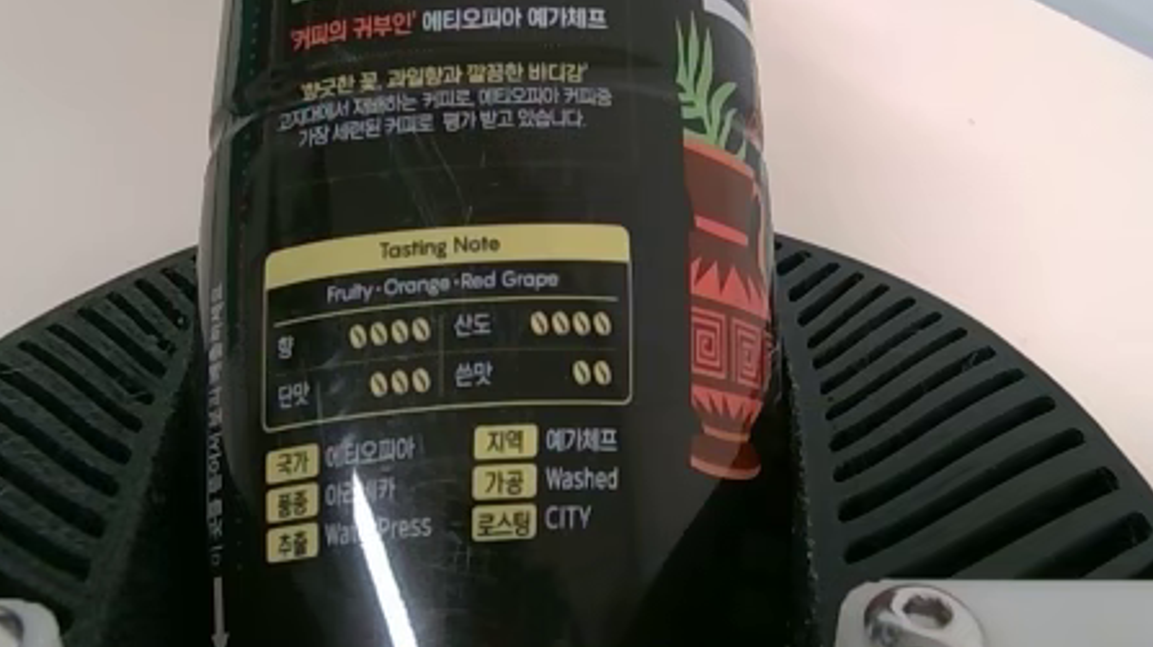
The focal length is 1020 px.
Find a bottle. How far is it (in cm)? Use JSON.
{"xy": [496, 485], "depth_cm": 8.3}
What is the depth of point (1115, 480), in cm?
8.0
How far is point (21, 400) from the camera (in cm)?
8.8
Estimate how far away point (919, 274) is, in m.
0.232
